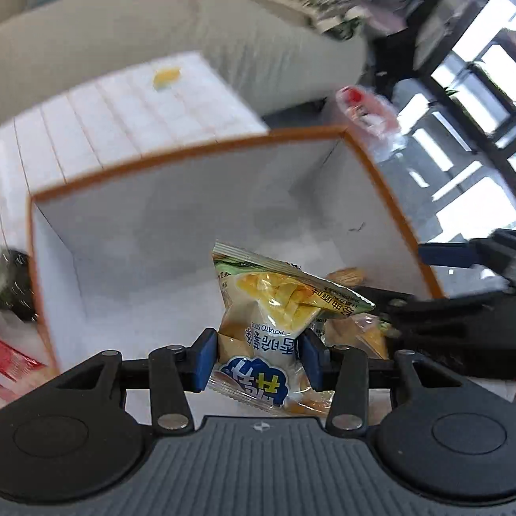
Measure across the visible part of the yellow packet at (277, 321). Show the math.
Physical span ≈ 6.6 cm
Endpoints: (249, 402), (297, 267)
Apparent span = √((297 − 249)² + (402 − 267)²) = 143 px
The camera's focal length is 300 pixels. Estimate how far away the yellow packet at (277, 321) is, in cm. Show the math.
Distance from the camera = focal length × physical span ÷ apparent span = 300 × 6.6 ÷ 143 = 13.8 cm
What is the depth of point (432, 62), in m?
1.377
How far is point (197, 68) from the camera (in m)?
0.411
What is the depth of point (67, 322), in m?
0.175
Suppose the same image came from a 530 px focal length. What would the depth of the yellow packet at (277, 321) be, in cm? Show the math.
Distance from the camera = focal length × physical span ÷ apparent span = 530 × 6.6 ÷ 143 = 24.5 cm
